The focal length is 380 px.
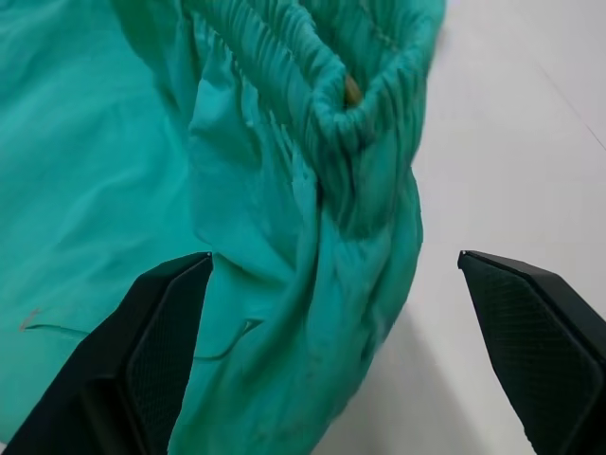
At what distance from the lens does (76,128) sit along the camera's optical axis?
192 millimetres

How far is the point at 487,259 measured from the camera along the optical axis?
0.09 metres

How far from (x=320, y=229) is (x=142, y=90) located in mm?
162

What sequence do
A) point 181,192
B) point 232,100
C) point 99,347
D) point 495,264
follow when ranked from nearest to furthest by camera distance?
point 99,347 < point 495,264 < point 232,100 < point 181,192

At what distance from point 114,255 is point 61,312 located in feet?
0.10

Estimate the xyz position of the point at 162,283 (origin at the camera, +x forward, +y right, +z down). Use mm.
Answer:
(77, -28, 12)

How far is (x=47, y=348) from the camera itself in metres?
0.15

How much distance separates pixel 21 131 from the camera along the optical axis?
0.616ft

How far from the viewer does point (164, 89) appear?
0.20 m

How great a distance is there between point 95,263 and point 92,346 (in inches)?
4.68

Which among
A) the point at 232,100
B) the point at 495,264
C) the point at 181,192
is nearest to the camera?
the point at 495,264

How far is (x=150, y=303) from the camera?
0.233 feet

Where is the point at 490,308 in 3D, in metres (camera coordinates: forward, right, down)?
(0.090, 0.046, 0.020)

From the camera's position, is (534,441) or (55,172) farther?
(55,172)

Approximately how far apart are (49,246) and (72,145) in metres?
0.06

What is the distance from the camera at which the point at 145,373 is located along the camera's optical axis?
0.211ft

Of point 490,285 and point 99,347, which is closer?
point 99,347

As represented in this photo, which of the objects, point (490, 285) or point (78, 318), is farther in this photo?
point (78, 318)

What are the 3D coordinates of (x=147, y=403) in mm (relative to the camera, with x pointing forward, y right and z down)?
(65, -27, 31)

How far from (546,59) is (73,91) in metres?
0.34

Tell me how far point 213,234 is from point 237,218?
0.01 meters

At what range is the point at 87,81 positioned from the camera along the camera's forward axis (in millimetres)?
203

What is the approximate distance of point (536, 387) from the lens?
7.2 centimetres
